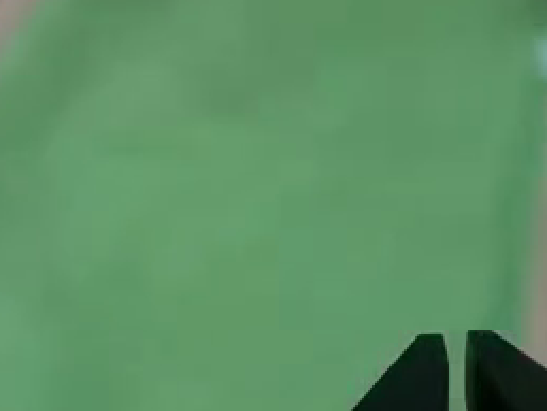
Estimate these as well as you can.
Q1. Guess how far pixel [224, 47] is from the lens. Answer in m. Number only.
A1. 0.280

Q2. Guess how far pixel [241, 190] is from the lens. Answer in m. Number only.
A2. 0.244

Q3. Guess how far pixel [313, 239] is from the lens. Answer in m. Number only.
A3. 0.234

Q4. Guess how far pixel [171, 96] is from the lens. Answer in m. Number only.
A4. 0.266

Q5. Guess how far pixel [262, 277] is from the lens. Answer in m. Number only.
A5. 0.227

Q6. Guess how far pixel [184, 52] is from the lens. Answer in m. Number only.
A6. 0.278

